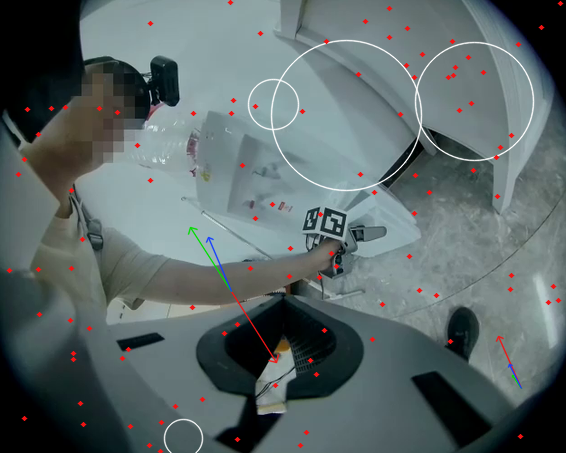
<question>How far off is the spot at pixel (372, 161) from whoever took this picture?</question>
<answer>Estimated at 0.561 m.</answer>
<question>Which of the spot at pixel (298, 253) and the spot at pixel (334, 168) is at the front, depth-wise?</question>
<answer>The spot at pixel (334, 168) is nearer.</answer>
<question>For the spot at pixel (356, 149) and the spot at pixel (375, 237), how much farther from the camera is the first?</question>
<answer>0.238 m behind.</answer>
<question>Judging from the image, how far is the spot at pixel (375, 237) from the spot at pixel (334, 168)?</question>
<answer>About 0.205 m, straight-line.</answer>
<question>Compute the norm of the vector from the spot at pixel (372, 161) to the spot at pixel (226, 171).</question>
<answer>About 0.650 m apart.</answer>
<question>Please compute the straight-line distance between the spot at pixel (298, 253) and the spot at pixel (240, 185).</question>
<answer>Best guess: 0.921 m.</answer>
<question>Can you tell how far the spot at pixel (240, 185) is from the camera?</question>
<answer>The camera is 0.374 m from the spot at pixel (240, 185).</answer>
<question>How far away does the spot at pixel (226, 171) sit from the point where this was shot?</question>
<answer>Maybe 0.329 m.</answer>
